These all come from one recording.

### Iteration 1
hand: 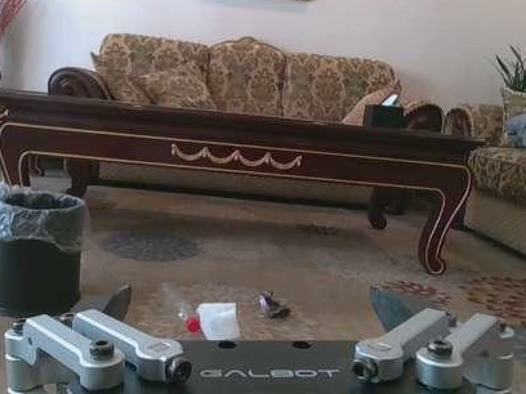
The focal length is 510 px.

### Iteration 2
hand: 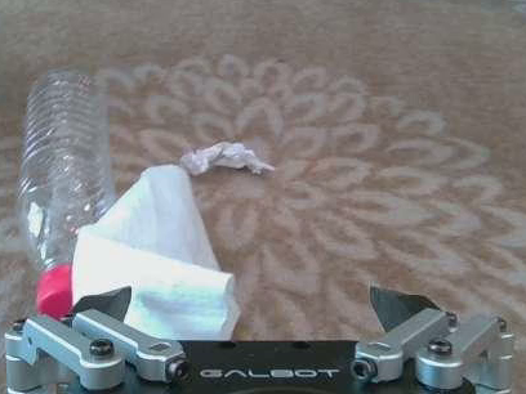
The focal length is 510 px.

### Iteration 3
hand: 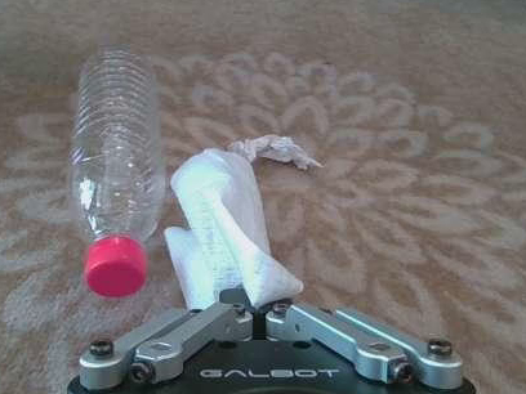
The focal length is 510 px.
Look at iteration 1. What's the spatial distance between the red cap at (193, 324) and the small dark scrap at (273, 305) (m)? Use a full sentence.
The distance of the red cap at (193, 324) from the small dark scrap at (273, 305) is about 0.27m.
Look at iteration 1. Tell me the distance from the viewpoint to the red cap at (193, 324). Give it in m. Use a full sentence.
Looking through the camera, the red cap at (193, 324) is about 1.15m away.

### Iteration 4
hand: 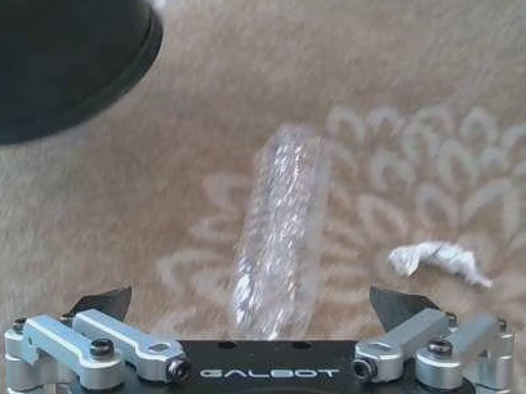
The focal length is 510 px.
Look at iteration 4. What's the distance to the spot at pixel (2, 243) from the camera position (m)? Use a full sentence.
The spot at pixel (2, 243) appears at a camera distance of 0.44m.
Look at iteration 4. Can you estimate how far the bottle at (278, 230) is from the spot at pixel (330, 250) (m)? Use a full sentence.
The Euclidean distance from the spot at pixel (330, 250) to the bottle at (278, 230) measures 0.07m.
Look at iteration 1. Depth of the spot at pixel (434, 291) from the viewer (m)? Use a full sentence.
Relative to the camera, the spot at pixel (434, 291) sits at a depth of 1.69m.
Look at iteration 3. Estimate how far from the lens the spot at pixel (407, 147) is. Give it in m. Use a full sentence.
From the look of it, the spot at pixel (407, 147) is 0.46m from the camera.
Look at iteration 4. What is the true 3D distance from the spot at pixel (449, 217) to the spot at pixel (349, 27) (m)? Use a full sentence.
The spot at pixel (349, 27) lies at a distance from the spot at pixel (449, 217) of about 0.30m.
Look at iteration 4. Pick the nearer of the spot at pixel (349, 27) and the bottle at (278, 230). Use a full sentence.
Of the bottle at (278, 230) and the spot at pixel (349, 27), the one nearer the lens is the bottle at (278, 230).
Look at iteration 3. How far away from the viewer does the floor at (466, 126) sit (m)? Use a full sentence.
The range from the camera to the floor at (466, 126) is 0.50m.
